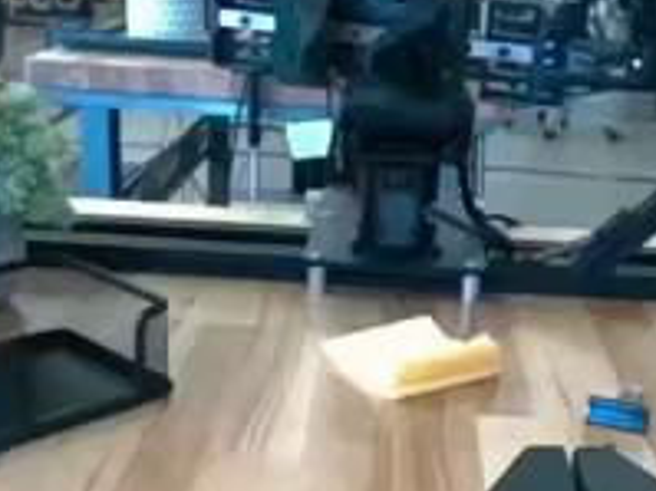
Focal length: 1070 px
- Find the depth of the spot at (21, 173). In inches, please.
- 26.1 in.
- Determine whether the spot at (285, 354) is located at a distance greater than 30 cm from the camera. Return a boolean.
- True
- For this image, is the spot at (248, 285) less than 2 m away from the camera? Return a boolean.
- True
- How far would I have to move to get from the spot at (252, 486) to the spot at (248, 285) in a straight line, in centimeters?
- 28.1 cm.
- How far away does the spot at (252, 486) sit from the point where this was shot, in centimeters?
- 49.9 cm.
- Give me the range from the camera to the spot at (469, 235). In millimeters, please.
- 782 mm.
